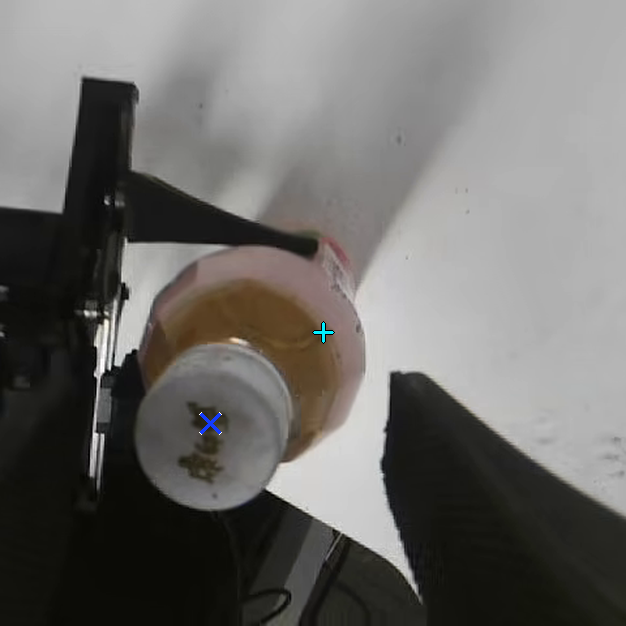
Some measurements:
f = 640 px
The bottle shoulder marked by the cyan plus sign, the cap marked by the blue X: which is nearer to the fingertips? the cap
